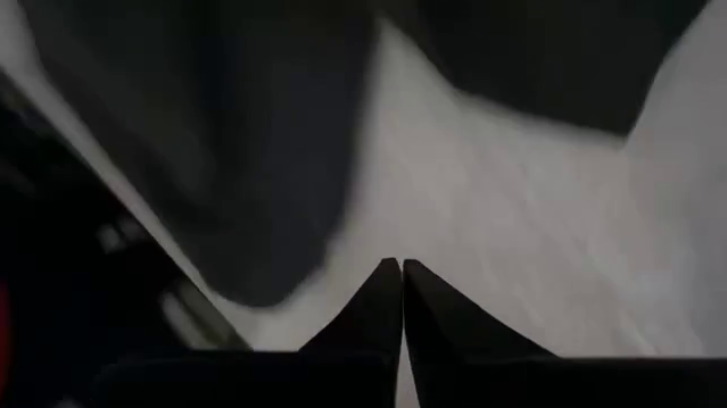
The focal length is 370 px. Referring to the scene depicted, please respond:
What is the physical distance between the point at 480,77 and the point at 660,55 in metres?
0.07

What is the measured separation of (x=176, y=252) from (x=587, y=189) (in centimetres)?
33.4

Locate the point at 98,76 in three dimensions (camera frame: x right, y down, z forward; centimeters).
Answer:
(-20.1, -9.6, 27.8)

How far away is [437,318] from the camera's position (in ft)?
0.22

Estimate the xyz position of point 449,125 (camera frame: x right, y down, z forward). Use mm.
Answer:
(44, -40, 190)

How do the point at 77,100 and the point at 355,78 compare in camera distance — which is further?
the point at 77,100

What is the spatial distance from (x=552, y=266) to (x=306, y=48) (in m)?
0.18

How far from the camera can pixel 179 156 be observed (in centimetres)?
28.3

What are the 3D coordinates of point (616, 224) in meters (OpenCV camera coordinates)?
(0.124, 0.010, 0.179)

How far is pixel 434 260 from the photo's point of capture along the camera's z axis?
232mm

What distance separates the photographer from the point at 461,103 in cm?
18.2

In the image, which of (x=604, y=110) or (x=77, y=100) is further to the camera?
(x=77, y=100)

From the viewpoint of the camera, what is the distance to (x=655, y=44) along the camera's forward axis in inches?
5.69

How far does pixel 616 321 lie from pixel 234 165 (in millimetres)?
257

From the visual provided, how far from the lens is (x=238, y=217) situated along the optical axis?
28.8 cm

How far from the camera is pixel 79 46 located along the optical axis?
272 millimetres

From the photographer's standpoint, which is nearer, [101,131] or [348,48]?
[348,48]

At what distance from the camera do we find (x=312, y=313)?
301 mm

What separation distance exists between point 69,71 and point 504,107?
0.32 m

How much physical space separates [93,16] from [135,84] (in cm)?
5.0

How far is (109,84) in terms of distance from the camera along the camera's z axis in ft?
0.91
